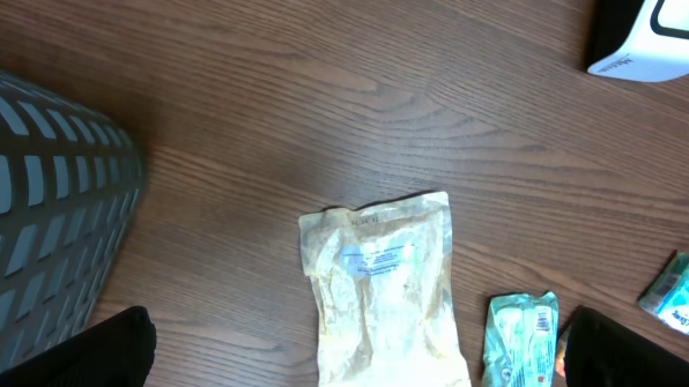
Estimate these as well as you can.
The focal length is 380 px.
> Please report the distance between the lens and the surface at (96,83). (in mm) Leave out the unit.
346
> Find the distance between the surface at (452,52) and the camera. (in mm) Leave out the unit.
368
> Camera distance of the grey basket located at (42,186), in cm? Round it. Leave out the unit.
18
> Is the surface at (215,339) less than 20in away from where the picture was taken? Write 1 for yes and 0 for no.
1
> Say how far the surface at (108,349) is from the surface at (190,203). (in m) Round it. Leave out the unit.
0.31
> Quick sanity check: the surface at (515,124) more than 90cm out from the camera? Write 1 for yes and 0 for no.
0
